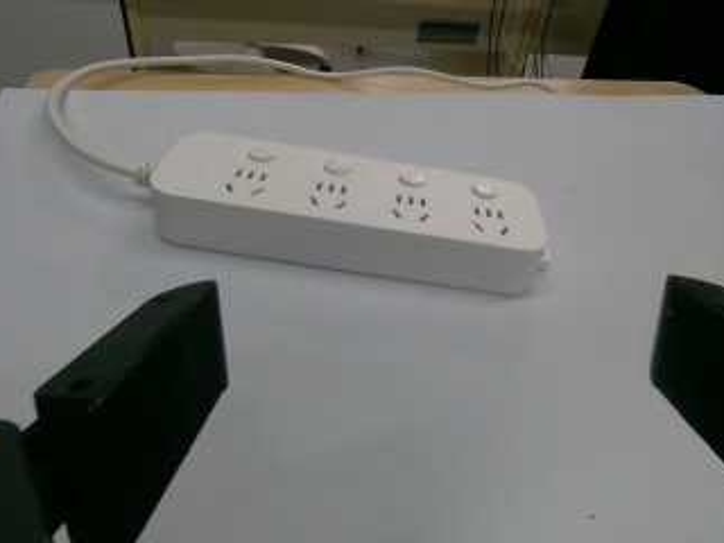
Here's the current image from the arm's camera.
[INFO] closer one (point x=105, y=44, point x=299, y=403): point x=299, y=403
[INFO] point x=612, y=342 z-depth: 9.4 inches
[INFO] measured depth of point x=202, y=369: 3.5 inches
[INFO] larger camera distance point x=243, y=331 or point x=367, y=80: point x=367, y=80
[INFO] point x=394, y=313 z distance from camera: 9.3 inches
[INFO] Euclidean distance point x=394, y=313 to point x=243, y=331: 2.8 inches
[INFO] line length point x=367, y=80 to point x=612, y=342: 14.6 inches
